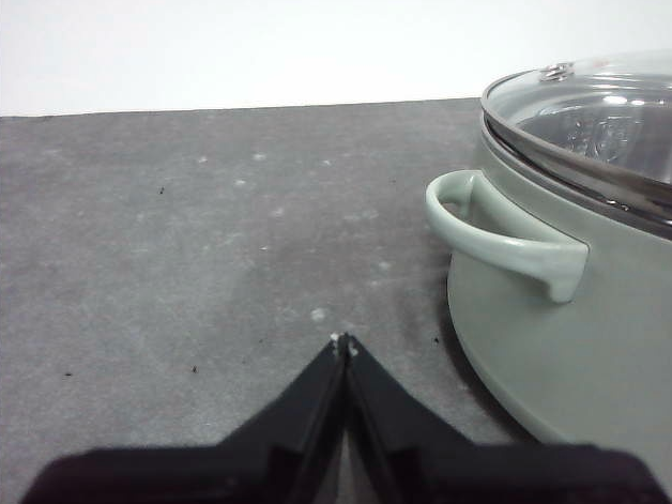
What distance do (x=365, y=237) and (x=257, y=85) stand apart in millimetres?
407

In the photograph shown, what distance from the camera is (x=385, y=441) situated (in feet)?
0.259

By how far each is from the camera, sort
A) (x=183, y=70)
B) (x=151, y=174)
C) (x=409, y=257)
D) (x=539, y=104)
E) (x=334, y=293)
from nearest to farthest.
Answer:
(x=539, y=104) < (x=334, y=293) < (x=409, y=257) < (x=151, y=174) < (x=183, y=70)

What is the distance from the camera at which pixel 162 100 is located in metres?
0.710

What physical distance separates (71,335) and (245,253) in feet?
0.441

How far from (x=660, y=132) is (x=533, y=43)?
49.4 cm

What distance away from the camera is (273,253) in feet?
1.283

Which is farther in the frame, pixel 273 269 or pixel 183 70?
pixel 183 70

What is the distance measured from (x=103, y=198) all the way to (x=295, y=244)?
215 mm

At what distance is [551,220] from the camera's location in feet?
0.585

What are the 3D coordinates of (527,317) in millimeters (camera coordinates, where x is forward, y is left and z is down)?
(200, -79, 27)

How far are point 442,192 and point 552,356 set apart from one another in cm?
8.1

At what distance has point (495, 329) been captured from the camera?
0.221 meters

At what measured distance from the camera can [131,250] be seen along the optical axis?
1.303 ft

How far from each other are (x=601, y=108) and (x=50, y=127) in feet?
2.188

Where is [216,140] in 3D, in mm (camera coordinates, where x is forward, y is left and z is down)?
(613, 149, -139)

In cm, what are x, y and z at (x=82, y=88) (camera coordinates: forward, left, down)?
(69.2, 35.4, -23.0)

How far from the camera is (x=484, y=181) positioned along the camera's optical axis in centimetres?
21.3

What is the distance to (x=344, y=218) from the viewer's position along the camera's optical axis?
435 mm

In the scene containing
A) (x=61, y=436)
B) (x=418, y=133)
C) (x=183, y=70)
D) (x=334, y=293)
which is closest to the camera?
(x=61, y=436)

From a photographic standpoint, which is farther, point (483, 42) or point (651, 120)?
point (483, 42)

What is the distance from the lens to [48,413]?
0.262m

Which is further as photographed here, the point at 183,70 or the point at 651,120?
the point at 183,70
